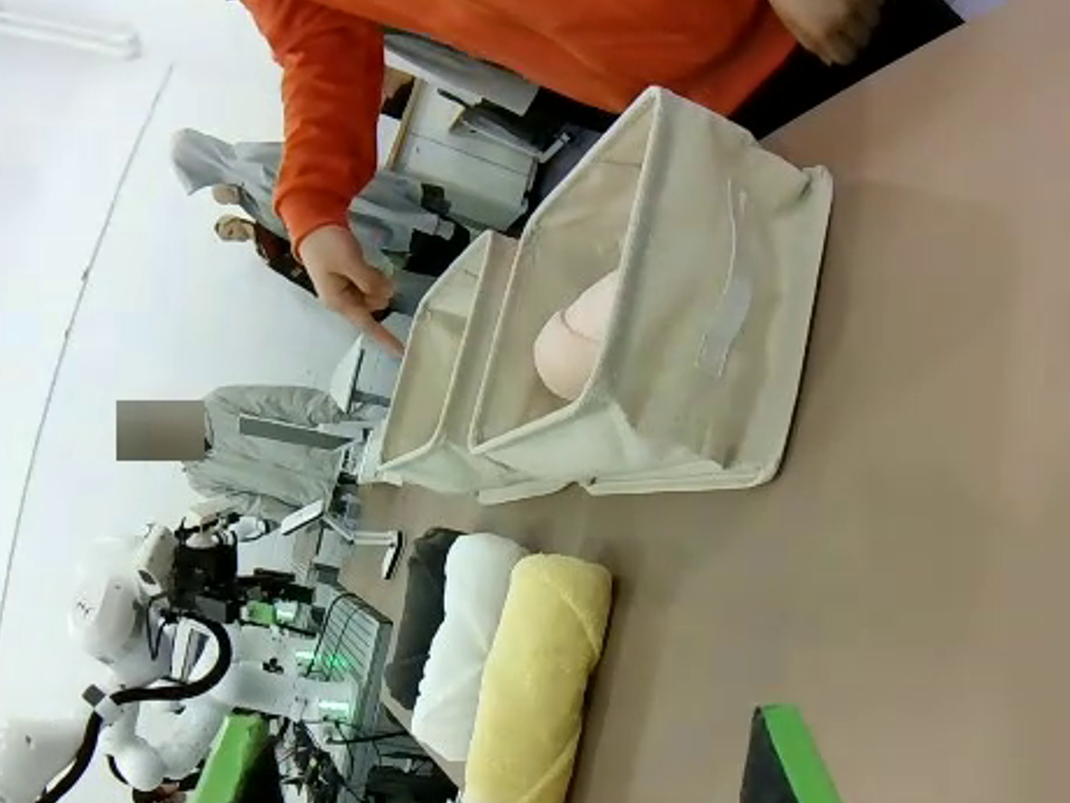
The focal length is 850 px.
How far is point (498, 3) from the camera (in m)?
0.68
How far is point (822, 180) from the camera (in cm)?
49.4
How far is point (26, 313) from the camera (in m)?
4.19
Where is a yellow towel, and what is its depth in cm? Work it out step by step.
Location: (552, 631)
Endpoints: (483, 684), (580, 707)
Size in the image = sqrt((580 - 483)**2 + (707 - 684)**2) = 100 px
True size ~ 7.6 cm
Depth = focal length * true size / size in the image = 850 * 7.6 / 100 = 64.6 cm
